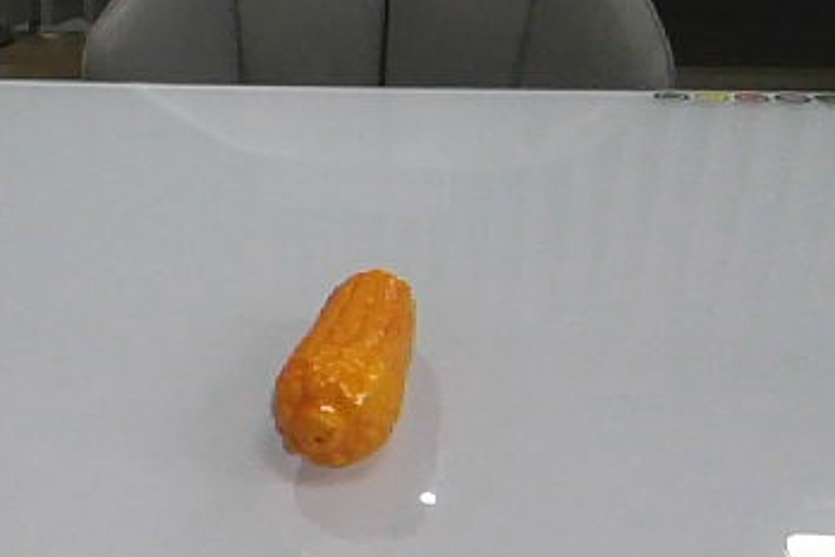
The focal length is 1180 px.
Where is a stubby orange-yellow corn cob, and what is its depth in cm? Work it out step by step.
Pixel: (348, 366)
Opposite edges: (300, 342), (405, 395)
Span in the image = √((405 - 300)² + (395 - 342)²) = 118 px
Physical span ≈ 4.4 cm
Depth = focal length · physical span / span in the image = 1180 · 4.4 / 118 = 44.0 cm
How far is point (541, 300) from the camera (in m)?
0.57
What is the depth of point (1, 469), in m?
0.45
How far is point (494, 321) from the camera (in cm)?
54.8
